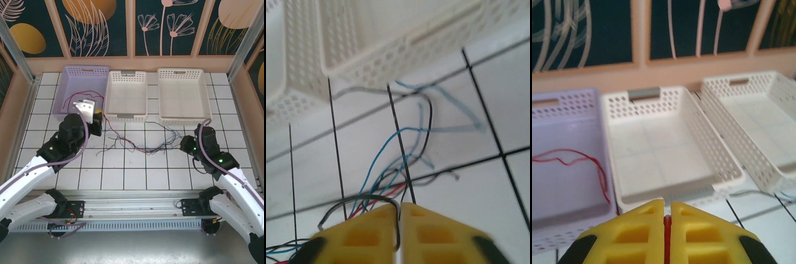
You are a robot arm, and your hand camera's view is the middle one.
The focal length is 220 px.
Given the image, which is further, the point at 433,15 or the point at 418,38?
the point at 418,38

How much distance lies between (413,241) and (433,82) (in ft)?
0.71

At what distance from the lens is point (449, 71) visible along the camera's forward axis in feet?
0.81

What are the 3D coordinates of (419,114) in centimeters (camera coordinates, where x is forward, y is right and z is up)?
(25.4, 2.5, 2.0)

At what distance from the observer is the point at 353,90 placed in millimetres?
313

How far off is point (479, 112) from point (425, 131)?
6.0cm

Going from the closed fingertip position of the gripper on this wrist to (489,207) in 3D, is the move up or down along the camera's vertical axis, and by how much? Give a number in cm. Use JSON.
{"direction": "down", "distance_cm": 3.5}

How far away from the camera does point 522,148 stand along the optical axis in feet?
0.65

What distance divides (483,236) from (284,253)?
13.94 inches

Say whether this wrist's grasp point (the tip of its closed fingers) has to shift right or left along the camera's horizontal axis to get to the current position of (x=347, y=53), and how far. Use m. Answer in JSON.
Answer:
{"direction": "left", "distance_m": 0.064}

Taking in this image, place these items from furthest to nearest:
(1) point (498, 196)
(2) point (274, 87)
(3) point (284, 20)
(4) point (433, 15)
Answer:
(2) point (274, 87), (3) point (284, 20), (1) point (498, 196), (4) point (433, 15)

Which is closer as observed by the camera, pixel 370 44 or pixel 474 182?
pixel 474 182

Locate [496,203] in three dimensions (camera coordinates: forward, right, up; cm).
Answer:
(19.8, 9.0, -6.6)

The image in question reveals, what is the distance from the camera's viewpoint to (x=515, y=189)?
19.4 cm

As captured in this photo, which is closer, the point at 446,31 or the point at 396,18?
the point at 446,31

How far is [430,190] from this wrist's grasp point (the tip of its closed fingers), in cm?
14.4

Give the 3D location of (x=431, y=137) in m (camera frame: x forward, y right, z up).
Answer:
(0.241, 0.037, -0.006)

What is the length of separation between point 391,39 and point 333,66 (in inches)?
3.19

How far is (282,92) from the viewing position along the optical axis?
0.26 m

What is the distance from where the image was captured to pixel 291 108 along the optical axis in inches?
12.15

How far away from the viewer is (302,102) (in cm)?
30.2

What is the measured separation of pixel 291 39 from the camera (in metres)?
0.29

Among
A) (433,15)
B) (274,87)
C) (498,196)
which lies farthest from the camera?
(274,87)

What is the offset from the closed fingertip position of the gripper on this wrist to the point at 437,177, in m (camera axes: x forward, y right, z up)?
(0.137, 0.041, -0.012)

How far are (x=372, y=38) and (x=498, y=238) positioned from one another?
0.29 meters

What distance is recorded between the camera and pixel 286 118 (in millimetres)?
338

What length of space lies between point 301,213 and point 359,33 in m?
0.28
